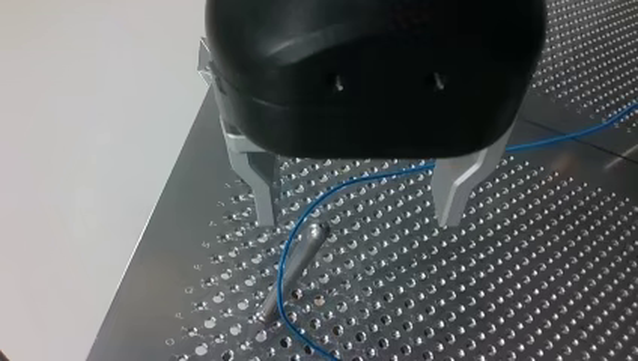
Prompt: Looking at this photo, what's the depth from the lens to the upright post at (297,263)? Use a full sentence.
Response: The camera sees the upright post at (297,263) at a depth of 26.5 cm.

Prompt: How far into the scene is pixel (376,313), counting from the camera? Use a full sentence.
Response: The depth of pixel (376,313) is 39.0 cm.

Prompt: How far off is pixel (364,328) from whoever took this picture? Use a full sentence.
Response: Seen from the camera, pixel (364,328) lies at a depth of 38.1 cm.

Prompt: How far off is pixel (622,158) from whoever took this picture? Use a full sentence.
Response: Relative to the camera, pixel (622,158) sits at a depth of 59.3 cm.

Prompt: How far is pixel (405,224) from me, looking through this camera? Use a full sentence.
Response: The distance from the camera to pixel (405,224) is 44.3 cm.

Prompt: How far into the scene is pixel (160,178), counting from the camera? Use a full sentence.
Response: The z-distance from the camera to pixel (160,178) is 39.5 cm.

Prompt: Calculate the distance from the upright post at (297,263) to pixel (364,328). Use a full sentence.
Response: The vector from the upright post at (297,263) to pixel (364,328) has a length of 14.4 cm.

